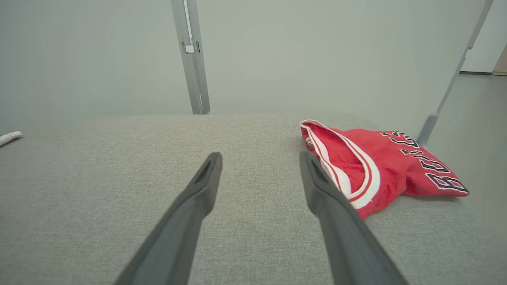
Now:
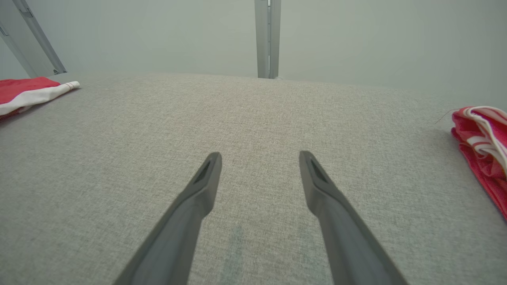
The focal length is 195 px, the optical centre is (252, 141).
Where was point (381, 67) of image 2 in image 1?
[285, 97]
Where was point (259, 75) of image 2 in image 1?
[193, 111]
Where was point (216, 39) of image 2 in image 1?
[152, 84]
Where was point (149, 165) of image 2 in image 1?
[99, 185]
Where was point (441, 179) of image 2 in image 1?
[289, 163]
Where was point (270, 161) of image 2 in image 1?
[189, 168]
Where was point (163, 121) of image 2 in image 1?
[108, 154]
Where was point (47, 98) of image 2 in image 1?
out of view
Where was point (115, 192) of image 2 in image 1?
[74, 205]
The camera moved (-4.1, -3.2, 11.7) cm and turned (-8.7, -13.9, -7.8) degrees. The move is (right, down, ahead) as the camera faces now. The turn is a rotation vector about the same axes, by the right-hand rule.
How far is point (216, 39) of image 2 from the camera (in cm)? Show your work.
Match in image 1: (152, 84)
Lens distortion: small
Corrected for the turn = (152, 84) rotated by (8.7, 13.9, 7.8) degrees = (212, 47)
Parallax in y = 47 - 39 = 8 px, too small to triangulate
Depth by eye ≈ 60.7 cm
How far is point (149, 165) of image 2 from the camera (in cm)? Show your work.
Match in image 1: (99, 185)
Lens distortion: small
Corrected for the turn = (99, 185) rotated by (8.7, 13.9, 7.8) degrees = (164, 136)
Parallax in y = 136 - 165 = -29 px
Pixels from centre = 136 - 141 = -5 px
Depth = (focal length · move down - pixels from centre · move ahead) / parallax = (195 · (-3.2) - (-5) · 11.7) / (-29) = (-624 - (-58.5)) / (-29) = -565.5 / (-29) = 19.5 cm
